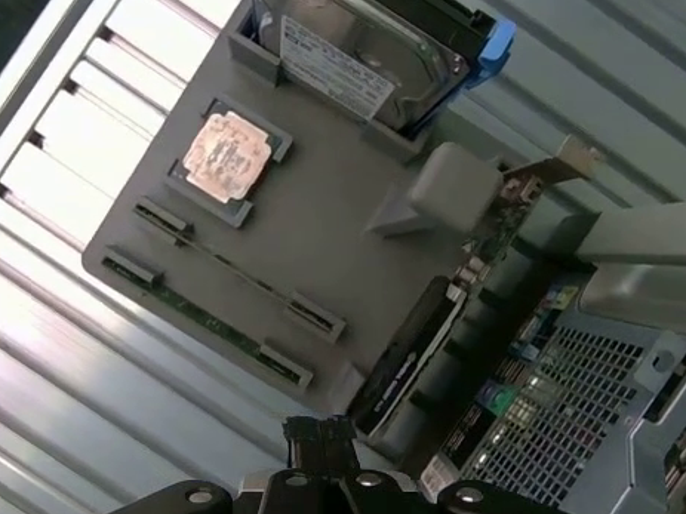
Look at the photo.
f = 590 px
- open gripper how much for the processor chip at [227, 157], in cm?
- about 4.4 cm
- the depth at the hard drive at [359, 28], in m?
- about 0.236 m
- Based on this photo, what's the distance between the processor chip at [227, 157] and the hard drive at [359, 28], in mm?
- about 135 mm
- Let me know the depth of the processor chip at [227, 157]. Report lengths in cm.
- about 34.9 cm
